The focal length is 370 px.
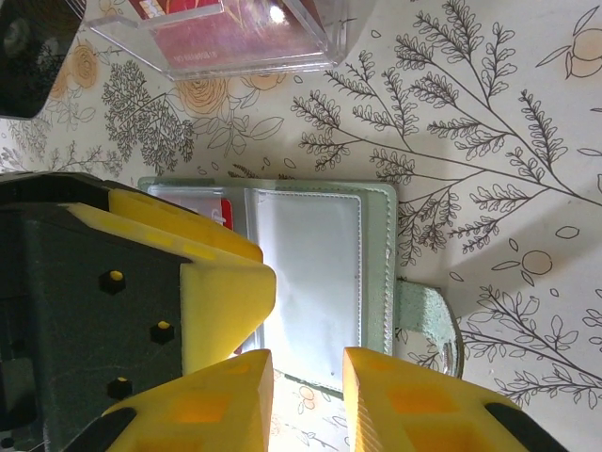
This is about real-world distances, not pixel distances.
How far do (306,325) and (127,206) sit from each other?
9.6 centimetres

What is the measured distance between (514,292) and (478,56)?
8.5 cm

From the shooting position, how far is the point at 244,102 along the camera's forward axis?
0.585 ft

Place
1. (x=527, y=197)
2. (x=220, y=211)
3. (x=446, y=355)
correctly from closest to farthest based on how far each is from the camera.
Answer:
(x=527, y=197)
(x=446, y=355)
(x=220, y=211)

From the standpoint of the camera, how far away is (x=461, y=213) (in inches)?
5.41

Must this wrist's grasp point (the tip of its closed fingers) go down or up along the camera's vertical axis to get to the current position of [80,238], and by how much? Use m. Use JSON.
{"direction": "up", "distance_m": 0.033}

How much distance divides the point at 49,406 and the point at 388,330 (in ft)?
0.389

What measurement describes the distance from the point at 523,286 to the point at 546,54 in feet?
0.256

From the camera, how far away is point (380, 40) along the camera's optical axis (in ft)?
0.457

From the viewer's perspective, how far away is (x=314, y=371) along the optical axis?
181 mm

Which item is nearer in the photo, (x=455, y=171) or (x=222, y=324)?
(x=222, y=324)

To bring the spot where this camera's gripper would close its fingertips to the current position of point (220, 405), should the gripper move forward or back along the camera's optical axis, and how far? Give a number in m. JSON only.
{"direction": "back", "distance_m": 0.023}

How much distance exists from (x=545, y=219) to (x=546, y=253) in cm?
1.2

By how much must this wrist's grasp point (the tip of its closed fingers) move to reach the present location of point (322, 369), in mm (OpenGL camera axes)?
(8, -34, -85)

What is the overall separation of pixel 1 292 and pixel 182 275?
40 millimetres

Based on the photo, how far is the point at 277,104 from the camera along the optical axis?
0.169m

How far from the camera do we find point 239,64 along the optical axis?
0.572 ft

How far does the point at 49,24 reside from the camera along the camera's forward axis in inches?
4.23

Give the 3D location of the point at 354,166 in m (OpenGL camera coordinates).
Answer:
(0.021, 0.025, -0.156)

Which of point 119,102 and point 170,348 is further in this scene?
point 119,102

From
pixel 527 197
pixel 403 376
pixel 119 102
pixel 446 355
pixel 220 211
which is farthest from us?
pixel 119 102

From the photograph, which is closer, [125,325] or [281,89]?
[125,325]

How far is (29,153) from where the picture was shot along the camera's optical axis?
0.986 feet

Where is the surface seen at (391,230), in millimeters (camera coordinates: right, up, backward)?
(35, -2, -147)

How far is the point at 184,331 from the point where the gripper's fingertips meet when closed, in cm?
3.3

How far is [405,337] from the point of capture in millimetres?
160

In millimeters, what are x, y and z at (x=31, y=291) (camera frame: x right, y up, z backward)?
(-64, -15, -85)
